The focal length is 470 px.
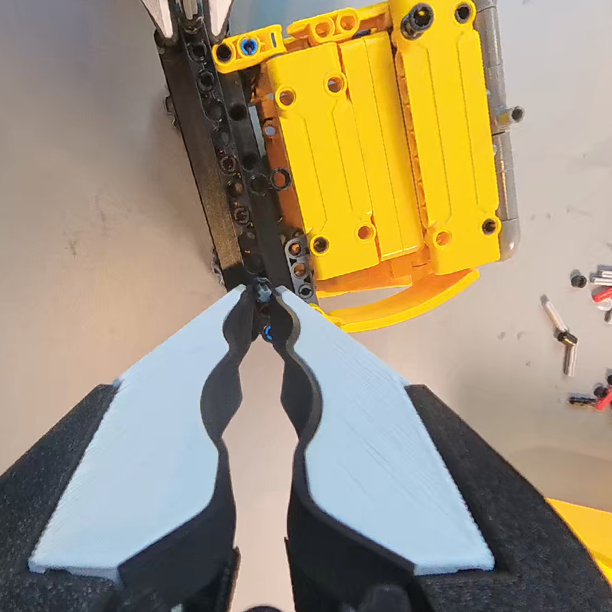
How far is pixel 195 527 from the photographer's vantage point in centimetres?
6.5

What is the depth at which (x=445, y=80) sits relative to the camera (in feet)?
0.515

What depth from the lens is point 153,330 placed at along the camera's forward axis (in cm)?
25.7

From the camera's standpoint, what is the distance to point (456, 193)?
0.539ft

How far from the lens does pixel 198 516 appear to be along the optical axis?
0.066 meters

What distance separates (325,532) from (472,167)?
133 mm

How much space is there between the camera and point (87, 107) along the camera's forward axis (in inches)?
9.32

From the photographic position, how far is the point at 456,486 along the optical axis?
7.5 cm

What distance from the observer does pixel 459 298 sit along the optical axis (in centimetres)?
29.3

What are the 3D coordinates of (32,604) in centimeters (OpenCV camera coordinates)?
(-3.4, 3.7, 5.3)

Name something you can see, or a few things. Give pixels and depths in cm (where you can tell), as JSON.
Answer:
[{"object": "small black pin", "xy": [261, 290]}, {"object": "black holed beam", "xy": [223, 153], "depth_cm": 15.9}]

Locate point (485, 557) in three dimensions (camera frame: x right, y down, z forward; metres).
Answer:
(0.024, 0.035, 0.064)
